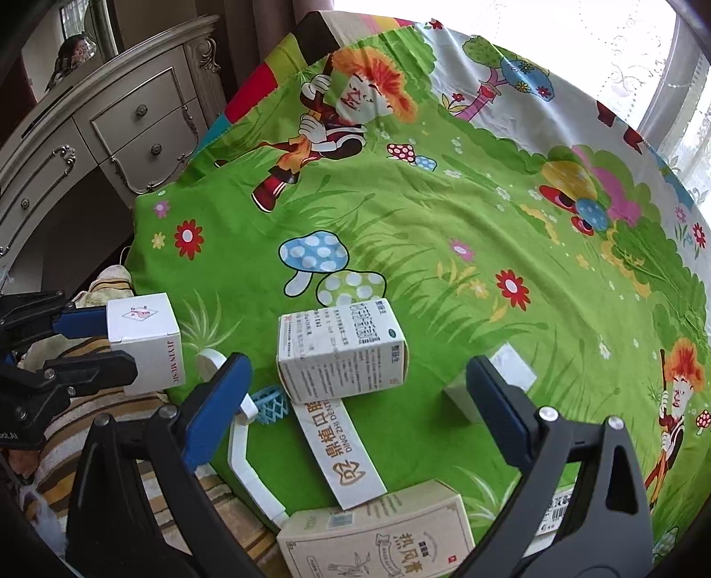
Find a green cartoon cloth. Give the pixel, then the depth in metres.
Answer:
(445, 214), 0.253 metres

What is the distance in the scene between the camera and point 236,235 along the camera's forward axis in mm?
216

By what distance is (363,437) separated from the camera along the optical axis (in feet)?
0.51

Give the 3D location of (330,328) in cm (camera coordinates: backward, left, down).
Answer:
(-14.8, 1.6, 2.9)

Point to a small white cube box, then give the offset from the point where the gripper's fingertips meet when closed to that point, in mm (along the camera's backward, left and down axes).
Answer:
(515, 369), offset (-7, -91, 19)

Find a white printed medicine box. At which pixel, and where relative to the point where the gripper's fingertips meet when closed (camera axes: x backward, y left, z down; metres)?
(342, 349), offset (-0.004, 0.010, 0.000)

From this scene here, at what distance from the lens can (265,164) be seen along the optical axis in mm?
239

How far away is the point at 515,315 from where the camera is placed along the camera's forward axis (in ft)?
0.66

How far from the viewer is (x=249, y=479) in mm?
117

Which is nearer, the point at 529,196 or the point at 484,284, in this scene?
the point at 484,284

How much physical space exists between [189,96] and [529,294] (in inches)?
28.54

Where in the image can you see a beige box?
(378,540)

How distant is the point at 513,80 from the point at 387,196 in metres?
0.30

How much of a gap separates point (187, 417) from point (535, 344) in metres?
0.23

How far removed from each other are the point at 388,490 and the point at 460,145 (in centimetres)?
36.8

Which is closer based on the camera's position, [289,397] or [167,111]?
[289,397]

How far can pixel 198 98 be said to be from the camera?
457 millimetres

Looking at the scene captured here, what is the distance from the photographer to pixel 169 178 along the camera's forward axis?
1.709 feet

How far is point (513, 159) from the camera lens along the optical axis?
297 millimetres

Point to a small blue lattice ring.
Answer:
[269,403]

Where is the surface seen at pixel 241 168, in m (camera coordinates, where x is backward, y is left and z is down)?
(-0.234, 0.115, -0.105)

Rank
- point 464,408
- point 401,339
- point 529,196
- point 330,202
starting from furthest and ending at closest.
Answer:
1. point 529,196
2. point 330,202
3. point 464,408
4. point 401,339

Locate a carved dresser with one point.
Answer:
(89, 134)
